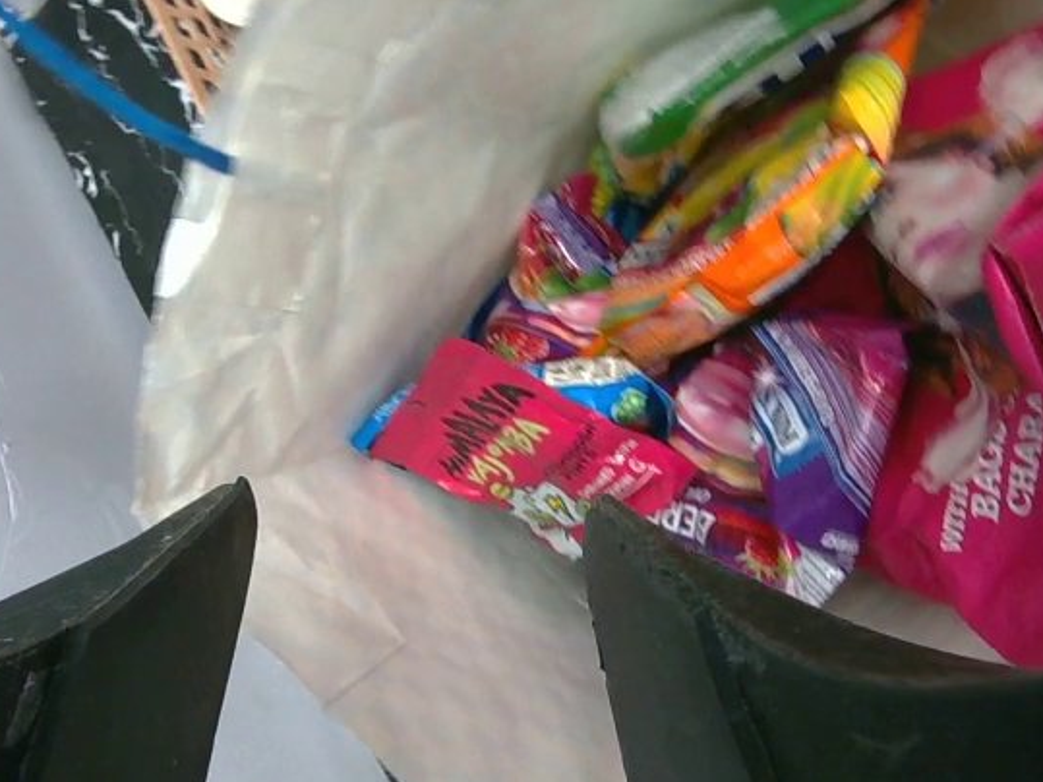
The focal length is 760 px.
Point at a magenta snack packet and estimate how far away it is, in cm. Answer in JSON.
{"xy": [831, 372], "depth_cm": 22.3}
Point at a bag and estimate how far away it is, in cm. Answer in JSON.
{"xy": [418, 80], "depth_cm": 23.6}
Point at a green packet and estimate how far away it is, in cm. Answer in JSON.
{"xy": [666, 101], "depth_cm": 23.1}
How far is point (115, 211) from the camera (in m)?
0.55
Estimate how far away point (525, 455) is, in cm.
28.8
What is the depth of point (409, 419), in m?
0.30
